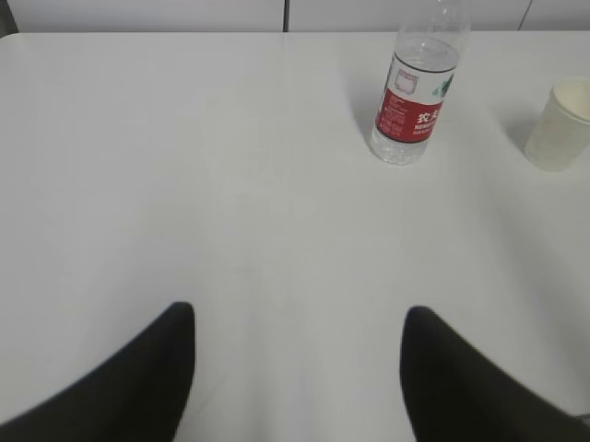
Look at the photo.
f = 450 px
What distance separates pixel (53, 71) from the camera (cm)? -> 57 cm
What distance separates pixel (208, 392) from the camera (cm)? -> 33 cm
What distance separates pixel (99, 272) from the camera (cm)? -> 39 cm
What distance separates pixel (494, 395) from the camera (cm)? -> 8 cm
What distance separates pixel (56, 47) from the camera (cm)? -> 61 cm
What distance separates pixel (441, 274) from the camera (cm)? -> 41 cm
